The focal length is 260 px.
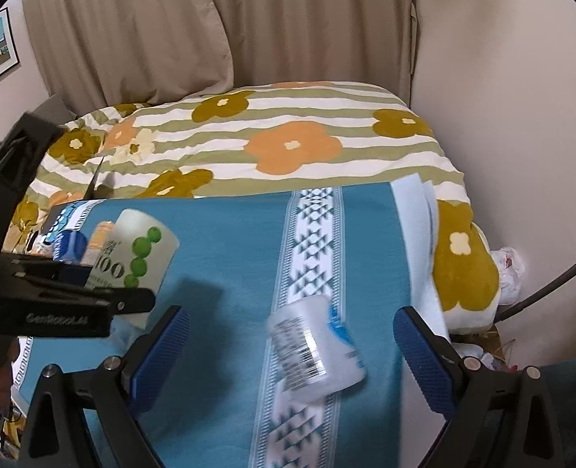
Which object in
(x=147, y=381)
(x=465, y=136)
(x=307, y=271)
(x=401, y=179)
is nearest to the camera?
(x=147, y=381)

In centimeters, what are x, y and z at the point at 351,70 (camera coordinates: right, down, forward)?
(33.1, -86.7, 112.2)

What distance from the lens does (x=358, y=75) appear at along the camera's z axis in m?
1.14

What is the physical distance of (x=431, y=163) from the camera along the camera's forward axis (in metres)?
0.58

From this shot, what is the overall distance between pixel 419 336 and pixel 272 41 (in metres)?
1.39

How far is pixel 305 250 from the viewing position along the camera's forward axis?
0.29 meters

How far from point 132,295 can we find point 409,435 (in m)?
0.23

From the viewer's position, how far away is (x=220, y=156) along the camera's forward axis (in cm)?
75.2

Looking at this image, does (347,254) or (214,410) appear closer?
(214,410)

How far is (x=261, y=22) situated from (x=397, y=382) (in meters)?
1.42

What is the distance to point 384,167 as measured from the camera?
0.62 meters

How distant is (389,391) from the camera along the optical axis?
18.3 centimetres

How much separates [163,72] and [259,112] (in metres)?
0.75

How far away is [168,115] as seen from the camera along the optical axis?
98.9 cm

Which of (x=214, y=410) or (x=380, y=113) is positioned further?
(x=380, y=113)

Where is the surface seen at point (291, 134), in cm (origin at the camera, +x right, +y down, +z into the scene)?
(1.2, -32.2, 77.8)

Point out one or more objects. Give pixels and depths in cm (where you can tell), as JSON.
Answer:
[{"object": "blue cloth", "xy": [222, 254], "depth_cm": 30.0}, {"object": "black cable", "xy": [570, 270]}, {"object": "flowered striped quilt", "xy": [288, 138], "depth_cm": 76.5}]

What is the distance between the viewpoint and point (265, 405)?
192mm
